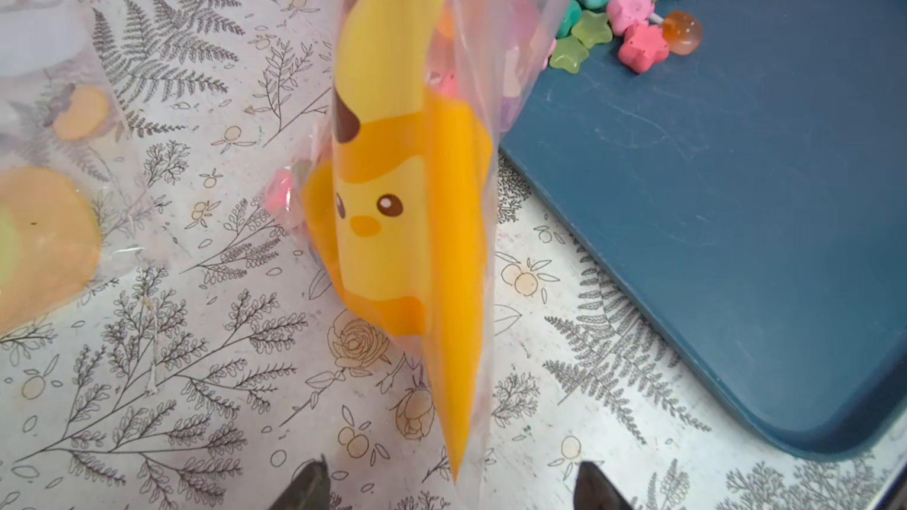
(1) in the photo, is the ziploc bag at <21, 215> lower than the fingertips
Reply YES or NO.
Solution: NO
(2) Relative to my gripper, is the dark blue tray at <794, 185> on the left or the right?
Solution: Right
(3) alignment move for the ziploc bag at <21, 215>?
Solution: Left by 20.5cm / up by 1.8cm
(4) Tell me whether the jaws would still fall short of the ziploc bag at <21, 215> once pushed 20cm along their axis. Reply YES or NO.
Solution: NO
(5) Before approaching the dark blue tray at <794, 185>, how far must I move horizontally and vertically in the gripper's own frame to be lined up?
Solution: Right by 16.3cm / up by 2.8cm
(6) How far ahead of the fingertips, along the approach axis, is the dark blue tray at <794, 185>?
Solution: 12.0cm
